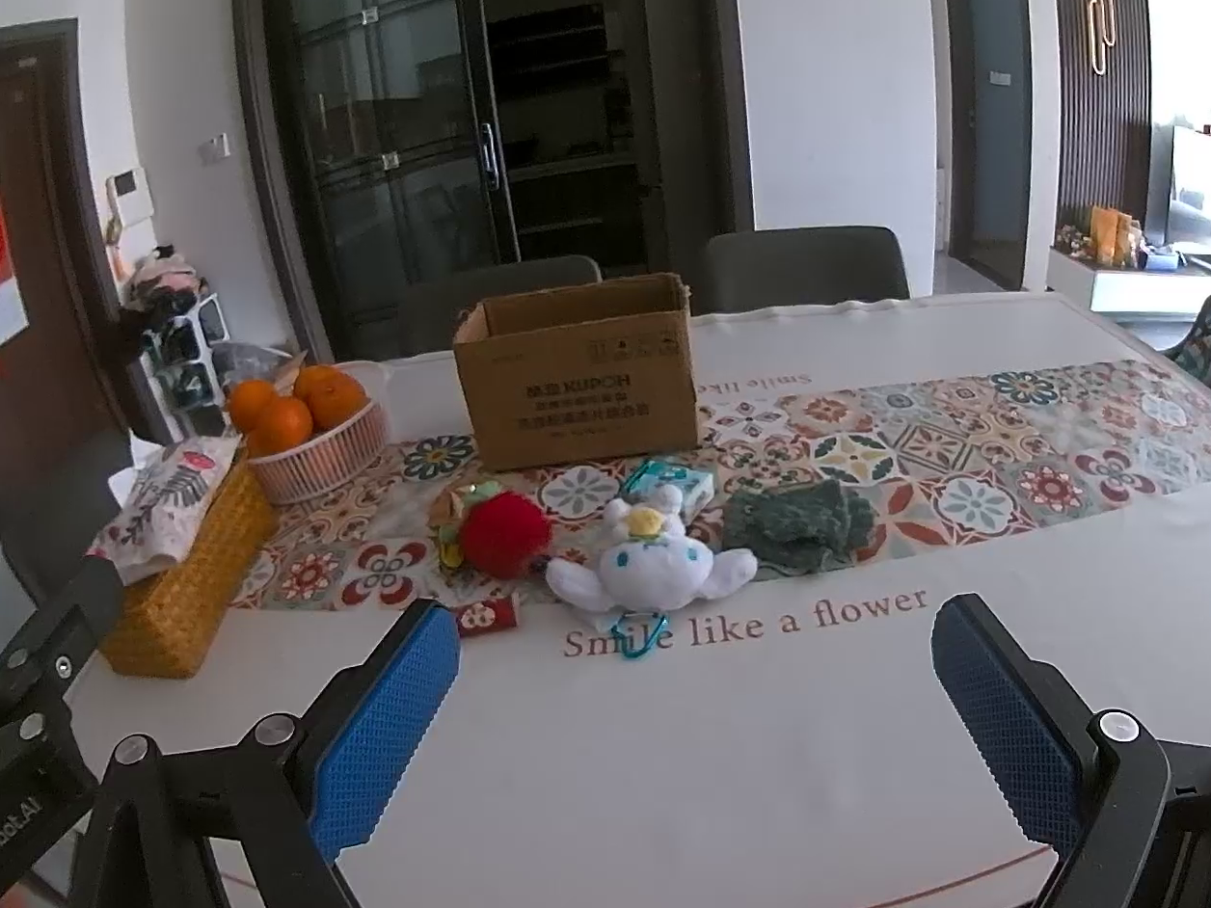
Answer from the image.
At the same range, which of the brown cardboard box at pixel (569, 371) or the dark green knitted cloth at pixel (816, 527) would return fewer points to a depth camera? The dark green knitted cloth.
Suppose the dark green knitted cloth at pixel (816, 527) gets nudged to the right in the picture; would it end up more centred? No.
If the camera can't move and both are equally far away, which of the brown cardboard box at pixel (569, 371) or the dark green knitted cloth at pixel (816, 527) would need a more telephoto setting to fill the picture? The dark green knitted cloth.
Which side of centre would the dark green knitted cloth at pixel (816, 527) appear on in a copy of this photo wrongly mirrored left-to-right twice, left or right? Right.
